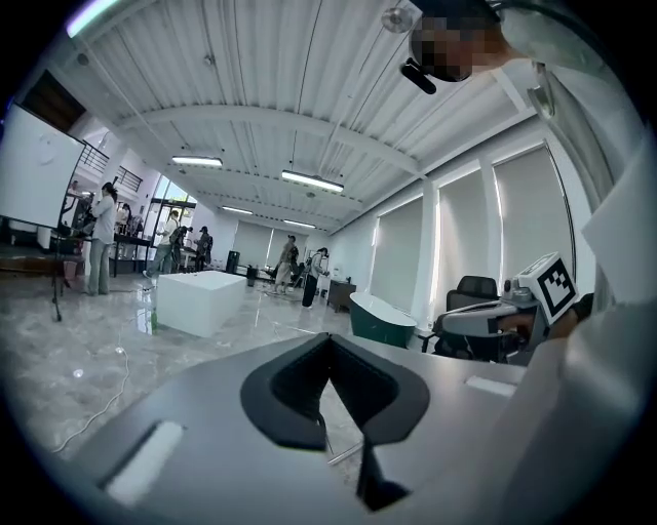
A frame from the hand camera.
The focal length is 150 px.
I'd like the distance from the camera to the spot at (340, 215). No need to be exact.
About 474 centimetres
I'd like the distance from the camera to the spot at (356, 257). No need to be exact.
About 436 centimetres
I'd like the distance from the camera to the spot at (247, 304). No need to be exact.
About 297 centimetres
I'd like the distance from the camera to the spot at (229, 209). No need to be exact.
About 440 centimetres
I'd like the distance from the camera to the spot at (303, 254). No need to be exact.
About 505 centimetres
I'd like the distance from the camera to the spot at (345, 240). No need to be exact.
About 510 centimetres
